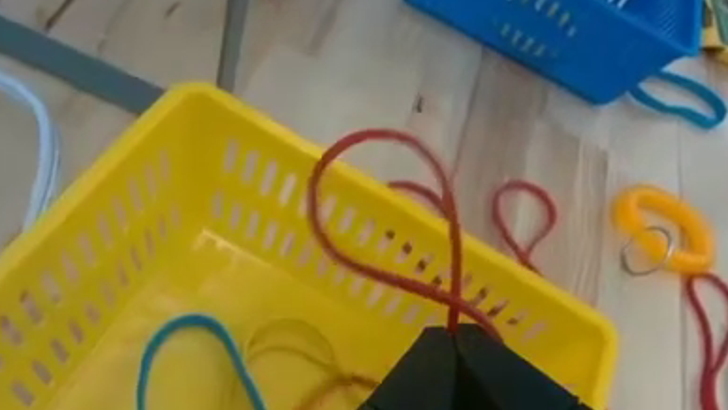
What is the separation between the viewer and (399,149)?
0.274m

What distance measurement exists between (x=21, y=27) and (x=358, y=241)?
163 mm

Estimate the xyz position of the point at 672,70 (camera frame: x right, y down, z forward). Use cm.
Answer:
(19.2, -8.4, 37.3)

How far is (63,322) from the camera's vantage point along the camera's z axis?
0.558 ft

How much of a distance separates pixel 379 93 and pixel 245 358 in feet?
0.469

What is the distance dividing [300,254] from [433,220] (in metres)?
0.054

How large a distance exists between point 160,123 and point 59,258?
0.149ft

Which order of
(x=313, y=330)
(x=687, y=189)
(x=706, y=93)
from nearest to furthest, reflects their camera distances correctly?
(x=313, y=330) < (x=687, y=189) < (x=706, y=93)

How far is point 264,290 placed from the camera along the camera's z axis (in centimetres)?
21.6

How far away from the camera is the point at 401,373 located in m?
0.083

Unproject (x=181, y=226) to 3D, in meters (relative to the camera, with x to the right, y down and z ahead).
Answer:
(-0.063, 0.008, 0.214)

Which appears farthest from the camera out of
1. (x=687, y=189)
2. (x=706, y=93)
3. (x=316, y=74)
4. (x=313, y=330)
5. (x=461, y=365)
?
(x=706, y=93)

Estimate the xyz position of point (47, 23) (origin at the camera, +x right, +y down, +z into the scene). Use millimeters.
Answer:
(-126, -72, 256)

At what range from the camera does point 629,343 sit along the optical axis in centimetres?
25.2

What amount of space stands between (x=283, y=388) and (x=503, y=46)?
0.710 ft

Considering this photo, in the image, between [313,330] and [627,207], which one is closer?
[313,330]

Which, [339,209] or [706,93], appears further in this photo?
[706,93]

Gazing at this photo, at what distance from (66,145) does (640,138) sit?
10.96 inches

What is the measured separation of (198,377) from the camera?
195 mm

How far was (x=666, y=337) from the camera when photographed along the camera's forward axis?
0.853 feet

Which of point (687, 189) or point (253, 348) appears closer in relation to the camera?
point (253, 348)

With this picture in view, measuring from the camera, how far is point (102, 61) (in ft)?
0.828

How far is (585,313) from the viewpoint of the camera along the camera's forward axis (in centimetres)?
18.1
